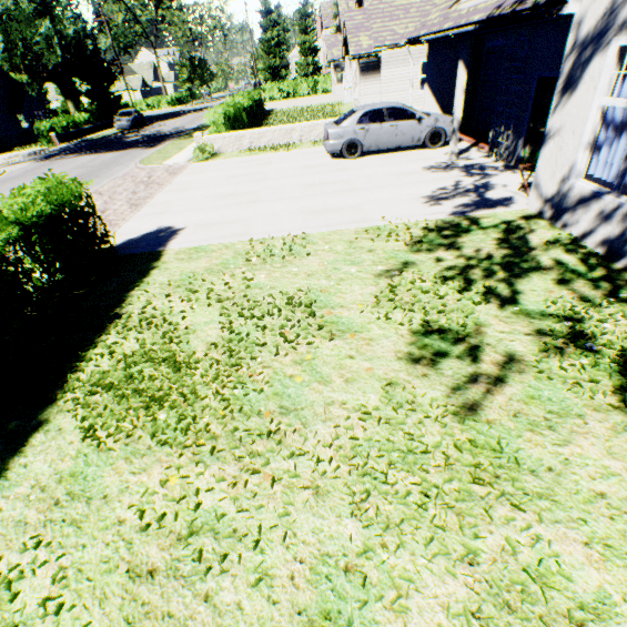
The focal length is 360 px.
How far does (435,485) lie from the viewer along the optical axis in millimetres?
3080

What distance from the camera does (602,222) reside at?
5922 mm

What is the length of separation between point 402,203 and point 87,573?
877 centimetres

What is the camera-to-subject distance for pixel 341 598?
8.16ft

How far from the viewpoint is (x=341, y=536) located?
2.82m

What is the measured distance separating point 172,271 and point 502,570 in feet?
22.2

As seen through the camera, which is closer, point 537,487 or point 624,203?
point 537,487

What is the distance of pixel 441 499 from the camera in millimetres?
2991

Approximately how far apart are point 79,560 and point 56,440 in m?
1.54

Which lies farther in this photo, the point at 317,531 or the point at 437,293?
the point at 437,293

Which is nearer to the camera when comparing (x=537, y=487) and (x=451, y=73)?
(x=537, y=487)

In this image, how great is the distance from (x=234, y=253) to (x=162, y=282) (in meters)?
1.61

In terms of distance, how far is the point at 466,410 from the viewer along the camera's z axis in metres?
3.71

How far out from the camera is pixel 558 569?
2506 millimetres

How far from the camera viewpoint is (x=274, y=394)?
4.12 metres

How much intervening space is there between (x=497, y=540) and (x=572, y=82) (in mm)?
7316

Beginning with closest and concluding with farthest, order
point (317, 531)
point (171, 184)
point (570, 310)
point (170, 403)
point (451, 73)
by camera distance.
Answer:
point (317, 531)
point (170, 403)
point (570, 310)
point (171, 184)
point (451, 73)

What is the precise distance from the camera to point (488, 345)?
14.7 ft

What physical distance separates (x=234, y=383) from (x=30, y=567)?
2.36 meters

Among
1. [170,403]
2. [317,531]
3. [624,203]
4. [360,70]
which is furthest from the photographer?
[360,70]

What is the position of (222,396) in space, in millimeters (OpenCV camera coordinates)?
(-1087, 987, 4159)

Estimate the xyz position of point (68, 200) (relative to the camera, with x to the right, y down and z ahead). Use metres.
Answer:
(-4.59, -2.11, 6.45)

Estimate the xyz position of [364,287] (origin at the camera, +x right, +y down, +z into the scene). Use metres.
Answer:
(0.82, -0.42, 5.86)
